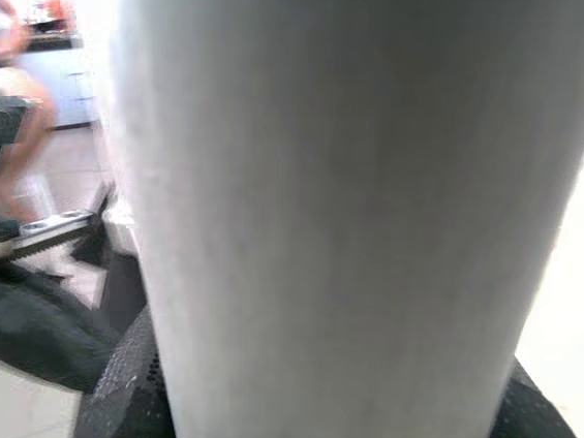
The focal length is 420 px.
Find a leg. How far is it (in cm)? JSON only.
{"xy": [341, 201], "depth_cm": 4.3}
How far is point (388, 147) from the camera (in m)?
0.040
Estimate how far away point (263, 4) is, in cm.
3.8
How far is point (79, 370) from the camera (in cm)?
13.1
